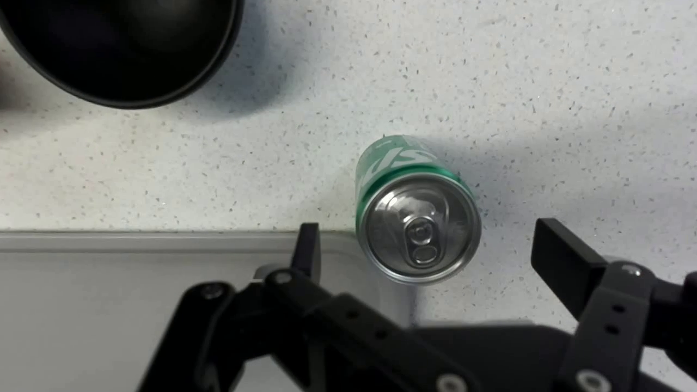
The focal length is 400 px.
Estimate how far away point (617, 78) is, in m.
0.253
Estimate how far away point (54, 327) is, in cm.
30.2
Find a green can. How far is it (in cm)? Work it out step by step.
Pixel: (417, 215)
Edges: (368, 256), (450, 171)
Apparent span = sqrt((450 - 368)^2 + (256 - 171)^2) = 118 px
Real span: about 5.2 cm
Depth = focal length * real span / apparent span = 400 * 5.2 / 118 = 17.6 cm
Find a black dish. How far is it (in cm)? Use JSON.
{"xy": [129, 52], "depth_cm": 22.4}
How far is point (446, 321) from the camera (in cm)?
30.4
